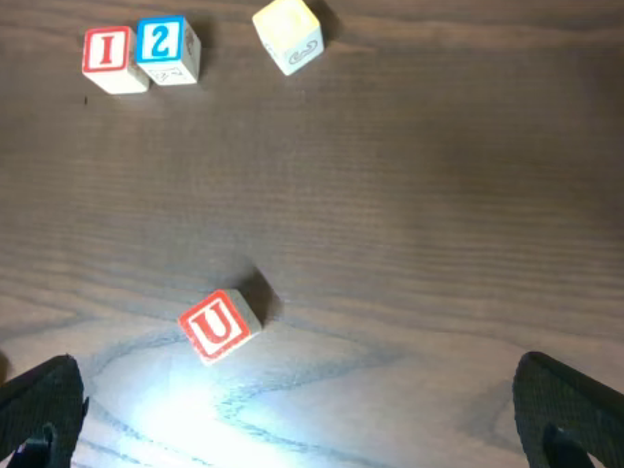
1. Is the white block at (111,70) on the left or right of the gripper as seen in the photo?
Left.
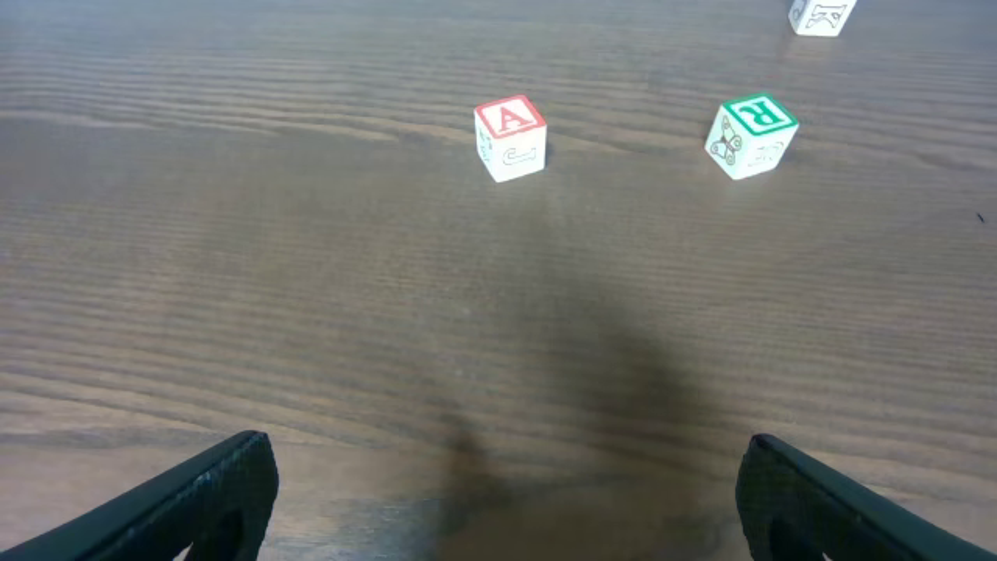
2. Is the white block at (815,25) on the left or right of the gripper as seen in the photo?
Right.
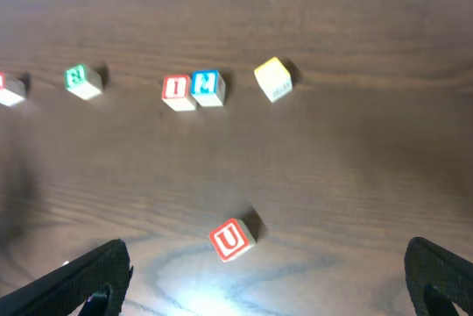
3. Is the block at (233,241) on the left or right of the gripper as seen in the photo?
Left.
